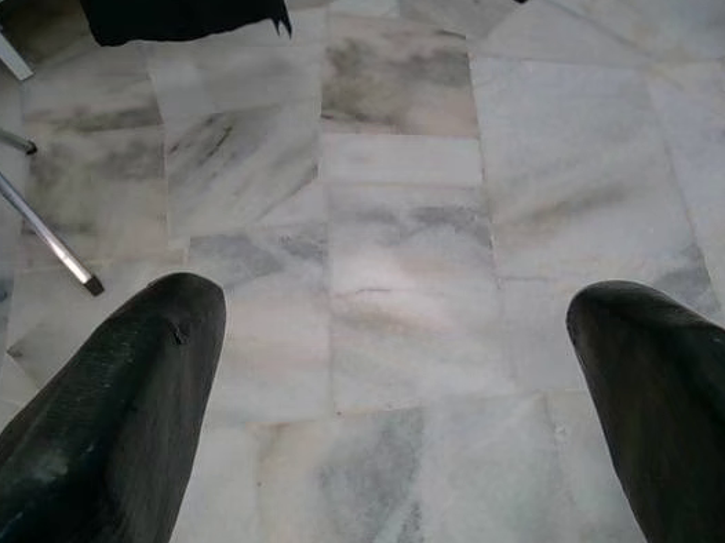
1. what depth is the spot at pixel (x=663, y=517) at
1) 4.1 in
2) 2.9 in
2) 2.9 in
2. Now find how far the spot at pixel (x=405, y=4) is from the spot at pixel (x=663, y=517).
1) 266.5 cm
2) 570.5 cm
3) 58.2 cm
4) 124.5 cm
4) 124.5 cm
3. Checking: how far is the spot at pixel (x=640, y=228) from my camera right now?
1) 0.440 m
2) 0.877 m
2) 0.877 m
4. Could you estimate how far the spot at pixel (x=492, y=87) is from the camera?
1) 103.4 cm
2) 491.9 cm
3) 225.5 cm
1) 103.4 cm
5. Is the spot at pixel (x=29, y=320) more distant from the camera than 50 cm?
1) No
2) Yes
2) Yes
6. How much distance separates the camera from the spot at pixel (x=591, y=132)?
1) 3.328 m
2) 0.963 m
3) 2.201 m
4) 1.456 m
2) 0.963 m
